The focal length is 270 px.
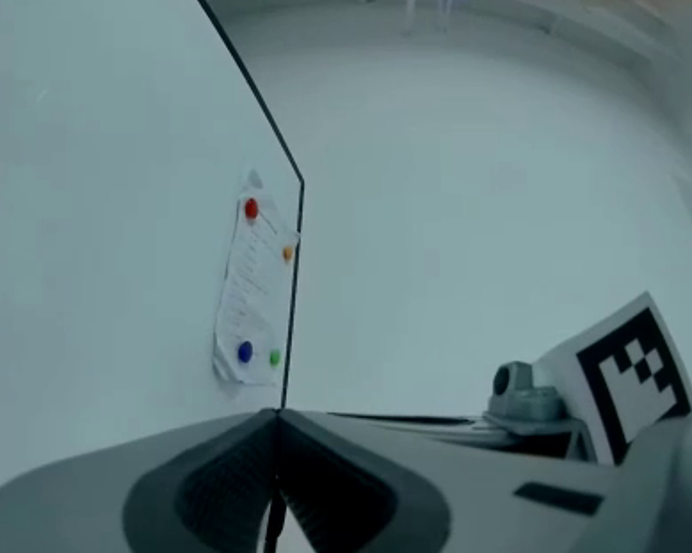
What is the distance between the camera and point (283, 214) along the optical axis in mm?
500

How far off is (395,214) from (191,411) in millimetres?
773

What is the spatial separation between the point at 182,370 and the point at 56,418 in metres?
0.128

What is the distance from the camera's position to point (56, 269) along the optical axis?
102 mm

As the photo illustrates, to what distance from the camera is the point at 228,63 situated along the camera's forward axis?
30.2 centimetres

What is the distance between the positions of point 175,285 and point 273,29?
185.2 cm

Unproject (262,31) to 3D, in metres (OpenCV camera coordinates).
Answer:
(-0.412, -1.516, 1.249)

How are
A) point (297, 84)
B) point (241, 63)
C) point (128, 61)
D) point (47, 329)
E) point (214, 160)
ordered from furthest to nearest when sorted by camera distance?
point (297, 84) → point (241, 63) → point (214, 160) → point (128, 61) → point (47, 329)

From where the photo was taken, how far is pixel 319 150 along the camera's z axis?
0.927 m

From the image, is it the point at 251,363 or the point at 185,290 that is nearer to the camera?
the point at 185,290

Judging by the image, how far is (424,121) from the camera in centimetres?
99.1

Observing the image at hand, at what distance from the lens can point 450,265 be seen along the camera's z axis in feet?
2.645

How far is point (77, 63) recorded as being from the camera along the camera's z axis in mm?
96

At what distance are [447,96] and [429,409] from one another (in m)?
1.188

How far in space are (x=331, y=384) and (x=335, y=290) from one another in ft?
0.848

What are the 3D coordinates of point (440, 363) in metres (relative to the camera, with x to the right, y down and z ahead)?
(0.260, 0.232, 0.723)

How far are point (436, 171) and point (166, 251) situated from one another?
3.011 ft

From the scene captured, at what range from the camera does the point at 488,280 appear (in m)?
0.799

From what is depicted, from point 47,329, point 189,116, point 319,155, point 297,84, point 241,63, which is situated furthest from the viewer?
point 297,84

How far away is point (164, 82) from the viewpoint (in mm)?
187

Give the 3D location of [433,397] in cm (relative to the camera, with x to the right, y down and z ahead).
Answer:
(24.1, 31.6, 69.5)

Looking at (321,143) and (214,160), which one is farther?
(321,143)
